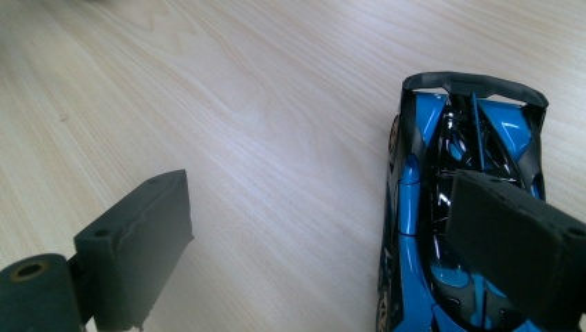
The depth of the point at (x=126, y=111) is 8 inches.
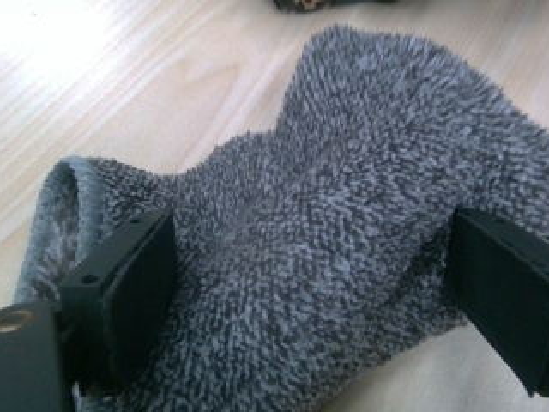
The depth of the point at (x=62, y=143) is 6 inches.
